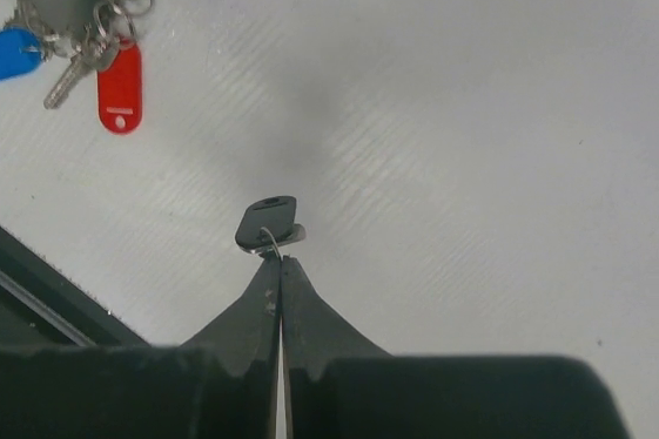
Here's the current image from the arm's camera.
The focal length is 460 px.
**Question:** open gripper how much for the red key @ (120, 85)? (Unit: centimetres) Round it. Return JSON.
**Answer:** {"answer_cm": 2}

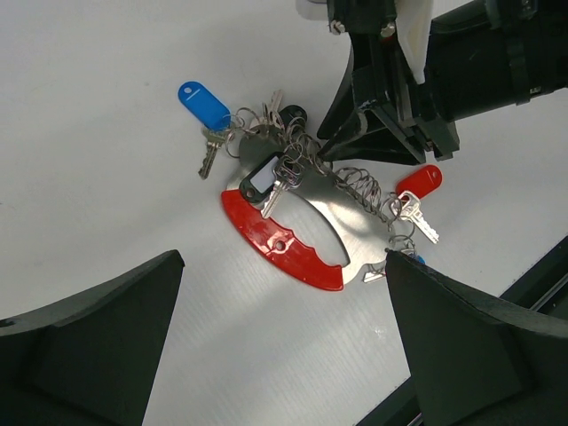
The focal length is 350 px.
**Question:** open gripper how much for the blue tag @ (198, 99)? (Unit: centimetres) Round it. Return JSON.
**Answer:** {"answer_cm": 2}

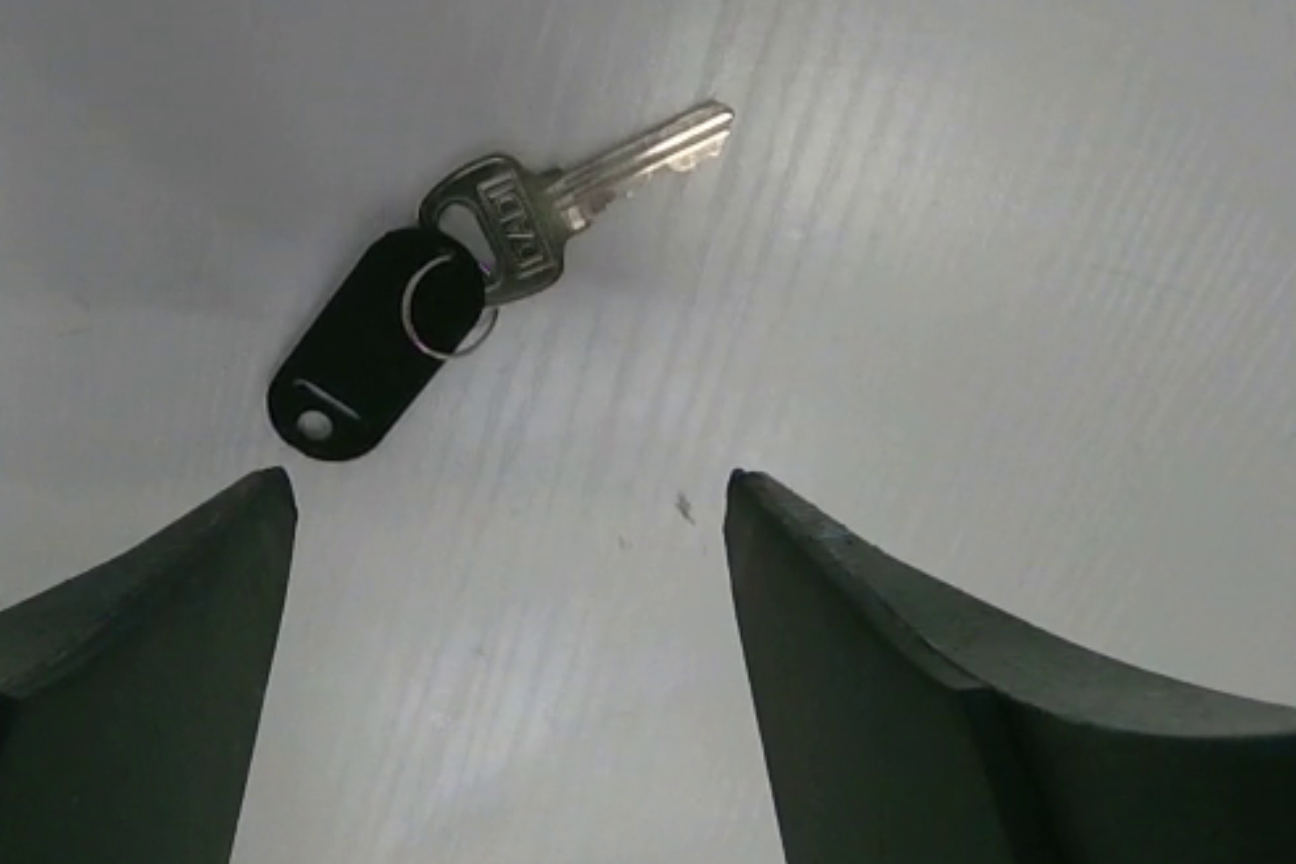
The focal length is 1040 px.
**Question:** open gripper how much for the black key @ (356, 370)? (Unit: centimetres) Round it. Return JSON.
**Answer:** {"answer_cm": 2}

